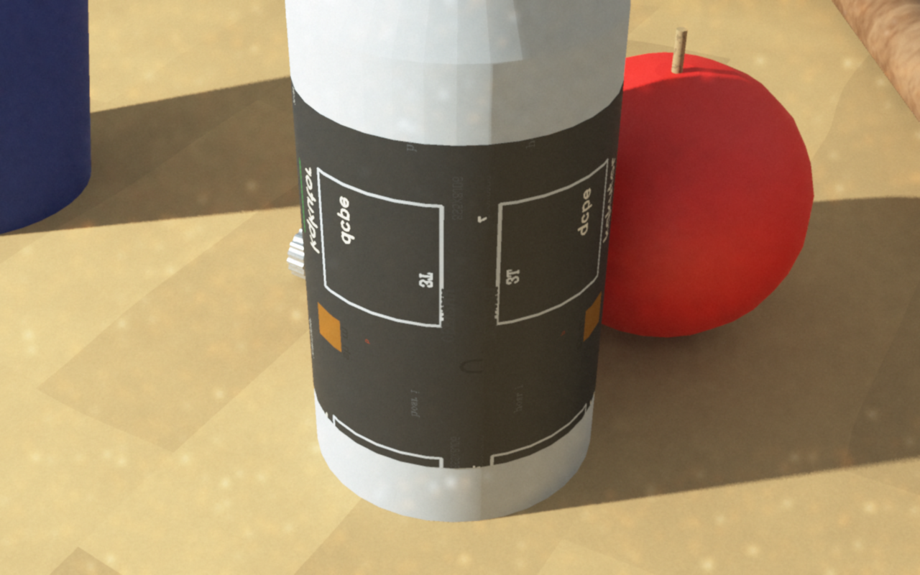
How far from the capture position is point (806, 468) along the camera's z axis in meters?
0.269

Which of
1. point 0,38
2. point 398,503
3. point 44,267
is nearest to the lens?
point 398,503

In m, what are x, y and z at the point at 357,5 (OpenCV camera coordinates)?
(-0.016, -0.045, 0.201)

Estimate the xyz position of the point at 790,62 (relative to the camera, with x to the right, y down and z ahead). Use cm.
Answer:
(11.7, -7.9, 43.9)

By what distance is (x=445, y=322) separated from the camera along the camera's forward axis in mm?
226

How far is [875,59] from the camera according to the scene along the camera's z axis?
1.387 feet

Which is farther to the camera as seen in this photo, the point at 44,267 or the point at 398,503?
the point at 44,267

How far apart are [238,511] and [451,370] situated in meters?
0.059

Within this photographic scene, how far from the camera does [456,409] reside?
238 mm

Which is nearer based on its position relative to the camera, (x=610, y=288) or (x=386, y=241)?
(x=386, y=241)

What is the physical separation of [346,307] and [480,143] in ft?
0.153

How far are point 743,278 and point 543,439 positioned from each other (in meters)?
0.062

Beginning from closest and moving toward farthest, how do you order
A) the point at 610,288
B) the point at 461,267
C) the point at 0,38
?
the point at 461,267
the point at 610,288
the point at 0,38

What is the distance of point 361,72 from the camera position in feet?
0.663

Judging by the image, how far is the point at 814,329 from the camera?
0.310 metres

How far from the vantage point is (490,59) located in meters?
0.197

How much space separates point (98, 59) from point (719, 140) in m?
0.252

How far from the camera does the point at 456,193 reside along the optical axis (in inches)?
8.28

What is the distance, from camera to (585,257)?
23.2cm

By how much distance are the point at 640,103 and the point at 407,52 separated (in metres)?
0.090

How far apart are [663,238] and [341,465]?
8.4 centimetres

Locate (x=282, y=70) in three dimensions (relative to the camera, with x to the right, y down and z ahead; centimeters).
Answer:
(-6.1, -7.5, 42.9)
